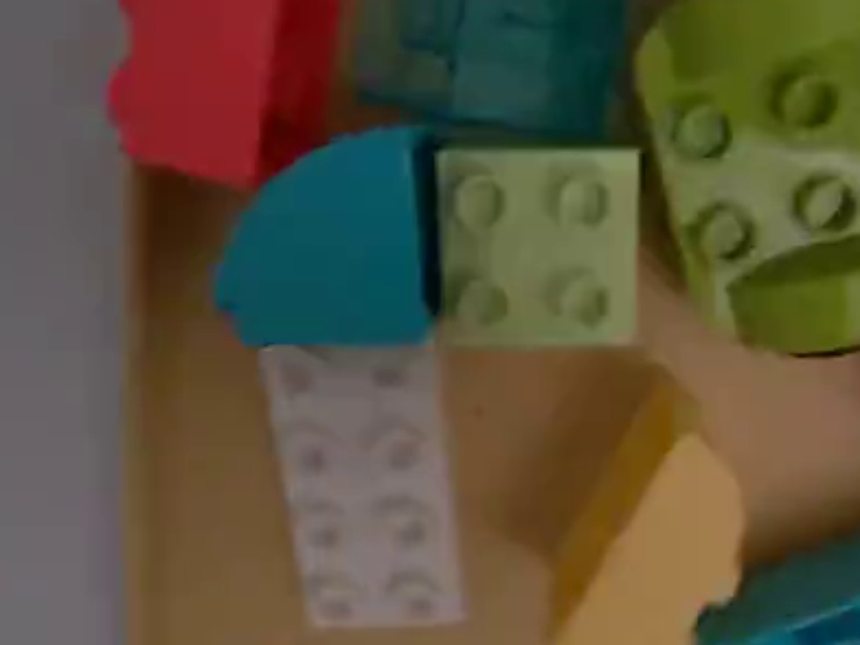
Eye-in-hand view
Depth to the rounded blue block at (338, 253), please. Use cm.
~13.0 cm.
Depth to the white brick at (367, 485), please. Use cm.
~16.8 cm.
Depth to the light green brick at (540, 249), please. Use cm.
~14.0 cm.
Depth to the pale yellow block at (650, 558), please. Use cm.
~14.4 cm.
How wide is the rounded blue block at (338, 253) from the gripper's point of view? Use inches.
~1.2 in.
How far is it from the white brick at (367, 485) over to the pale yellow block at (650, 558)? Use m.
~0.059 m.
